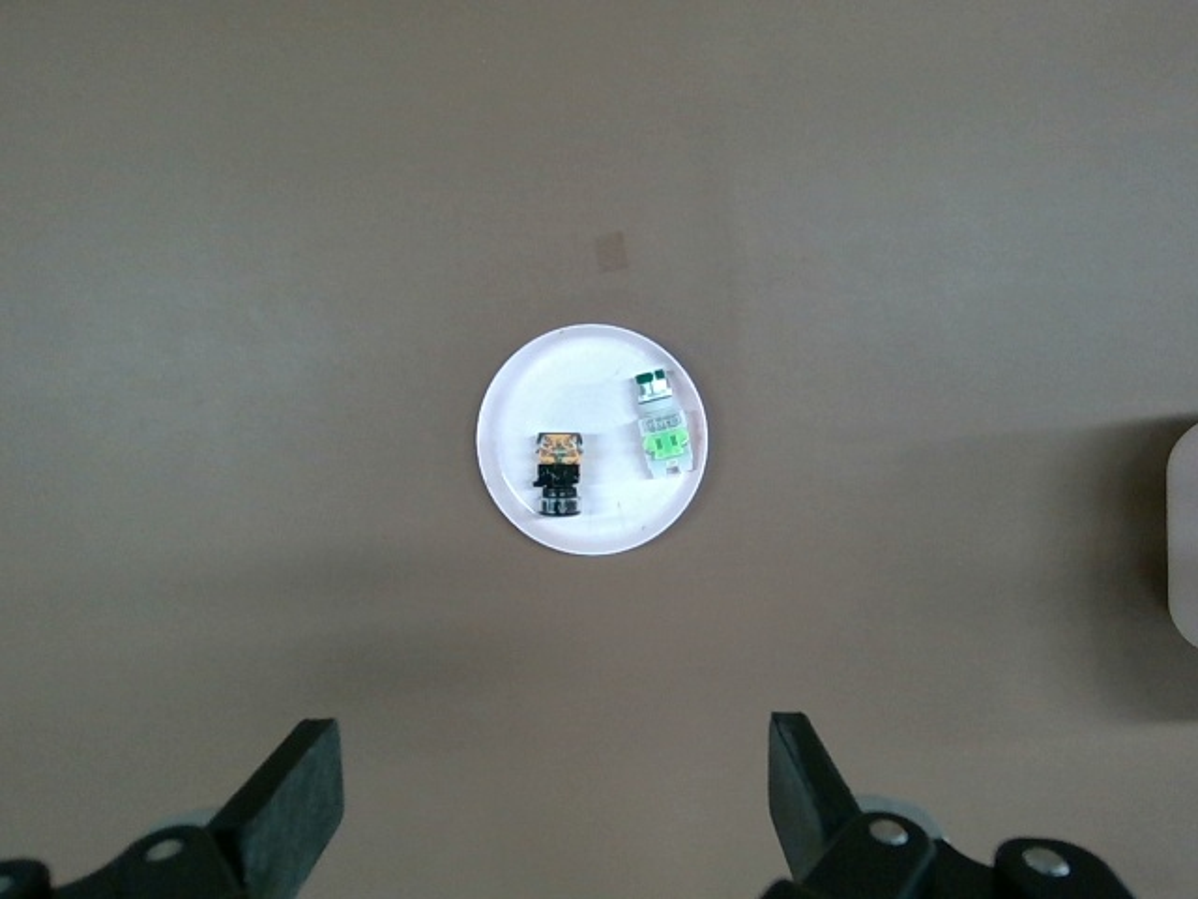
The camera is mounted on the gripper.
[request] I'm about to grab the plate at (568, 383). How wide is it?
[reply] 18.5 cm
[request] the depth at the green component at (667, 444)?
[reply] 56.6 cm
